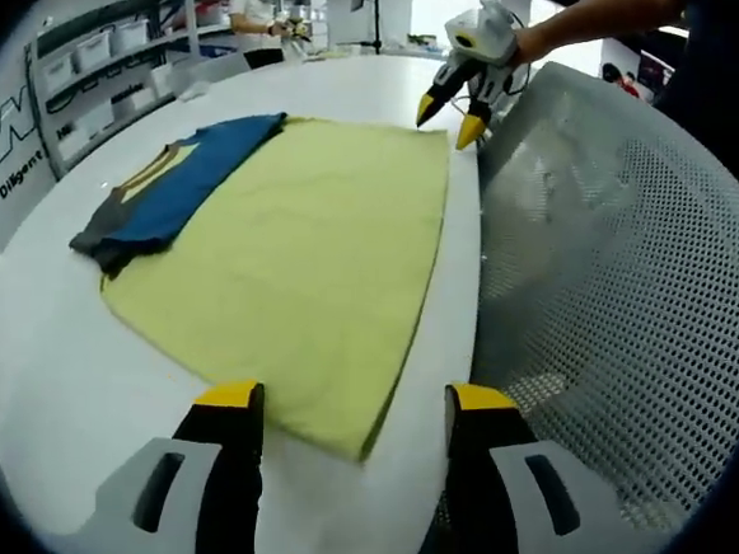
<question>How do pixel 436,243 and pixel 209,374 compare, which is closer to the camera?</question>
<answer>pixel 209,374</answer>
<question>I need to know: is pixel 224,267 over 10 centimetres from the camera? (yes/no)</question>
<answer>yes</answer>
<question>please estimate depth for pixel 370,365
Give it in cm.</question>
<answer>~13.1 centimetres</answer>
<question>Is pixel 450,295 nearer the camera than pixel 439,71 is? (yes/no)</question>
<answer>yes</answer>
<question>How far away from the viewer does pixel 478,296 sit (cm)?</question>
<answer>~16.3 centimetres</answer>
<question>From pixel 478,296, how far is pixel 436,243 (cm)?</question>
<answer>~5.0 centimetres</answer>
